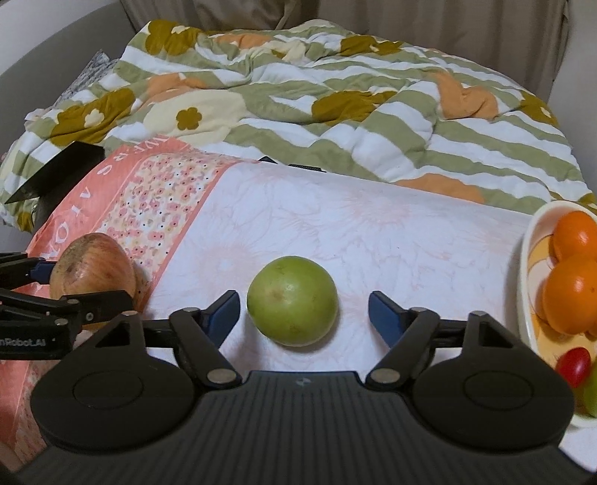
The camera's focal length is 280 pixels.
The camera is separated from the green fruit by 5.4 inches.
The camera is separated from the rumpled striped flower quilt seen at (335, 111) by 22.6 inches.
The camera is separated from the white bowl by 6.7 inches.
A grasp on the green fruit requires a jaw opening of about 2.0 inches.
